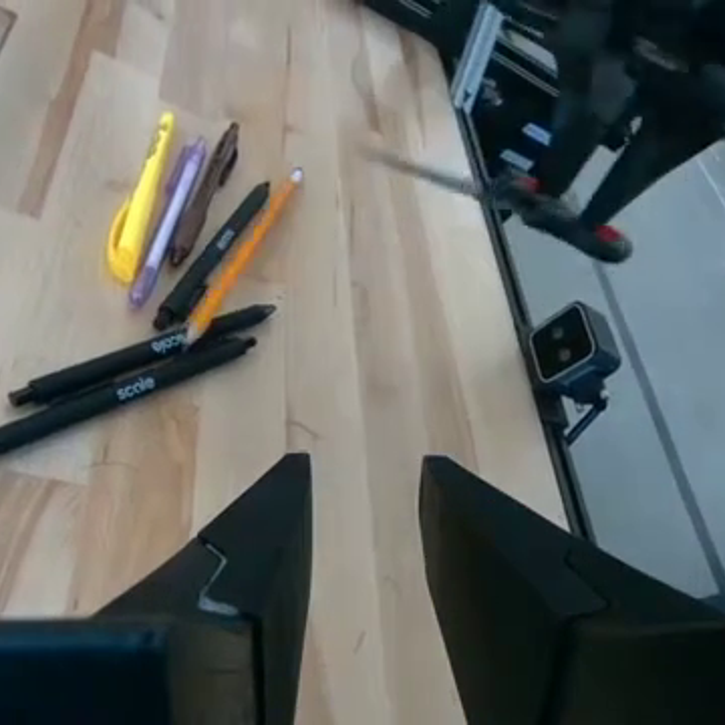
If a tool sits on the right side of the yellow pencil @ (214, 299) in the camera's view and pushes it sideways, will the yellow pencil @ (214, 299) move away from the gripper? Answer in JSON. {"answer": "yes"}
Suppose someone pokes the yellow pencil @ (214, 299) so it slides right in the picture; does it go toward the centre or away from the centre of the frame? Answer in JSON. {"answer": "toward the centre"}
